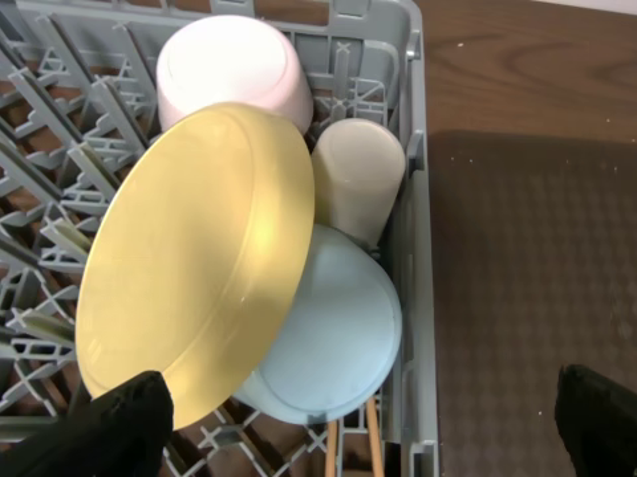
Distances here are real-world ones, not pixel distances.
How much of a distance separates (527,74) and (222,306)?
0.42 m

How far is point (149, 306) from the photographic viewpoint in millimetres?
214

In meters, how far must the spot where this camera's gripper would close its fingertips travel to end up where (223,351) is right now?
0.10

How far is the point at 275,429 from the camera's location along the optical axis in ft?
0.97

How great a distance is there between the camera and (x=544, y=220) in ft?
1.21

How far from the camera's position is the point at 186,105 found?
29.0cm

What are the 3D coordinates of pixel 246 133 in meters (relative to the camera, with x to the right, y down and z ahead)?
(-0.034, -0.050, 0.209)

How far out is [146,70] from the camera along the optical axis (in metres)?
0.37

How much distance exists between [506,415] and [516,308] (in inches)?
3.29

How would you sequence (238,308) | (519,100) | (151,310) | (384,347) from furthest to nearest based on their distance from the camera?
(519,100) > (384,347) > (151,310) > (238,308)

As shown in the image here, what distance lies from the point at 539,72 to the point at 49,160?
0.47 meters

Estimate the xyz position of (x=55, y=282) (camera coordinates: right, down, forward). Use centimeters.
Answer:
(-18.7, 3.2, 32.5)

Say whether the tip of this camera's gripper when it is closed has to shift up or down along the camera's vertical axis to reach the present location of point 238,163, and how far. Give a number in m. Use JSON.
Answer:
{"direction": "up", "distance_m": 0.069}

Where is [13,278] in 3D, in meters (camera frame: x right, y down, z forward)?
(-0.215, 0.029, 0.324)

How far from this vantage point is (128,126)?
0.35 meters

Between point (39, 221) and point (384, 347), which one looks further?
point (39, 221)

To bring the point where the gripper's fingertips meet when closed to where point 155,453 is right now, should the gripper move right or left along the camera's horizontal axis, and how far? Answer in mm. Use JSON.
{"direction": "left", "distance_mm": 41}

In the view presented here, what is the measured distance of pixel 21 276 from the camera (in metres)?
0.32

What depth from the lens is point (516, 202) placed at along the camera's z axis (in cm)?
37.4

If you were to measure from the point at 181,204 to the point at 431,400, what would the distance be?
0.530 feet

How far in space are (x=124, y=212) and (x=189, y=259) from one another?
0.09 metres

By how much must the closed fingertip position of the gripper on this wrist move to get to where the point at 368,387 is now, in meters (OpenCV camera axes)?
(0.020, 0.049, 0.143)

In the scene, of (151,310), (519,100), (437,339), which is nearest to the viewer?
(151,310)

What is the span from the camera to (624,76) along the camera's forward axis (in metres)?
0.44

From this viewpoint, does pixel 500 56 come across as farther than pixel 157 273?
Yes

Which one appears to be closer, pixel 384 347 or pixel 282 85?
pixel 384 347

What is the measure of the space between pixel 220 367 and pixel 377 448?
14.2 centimetres
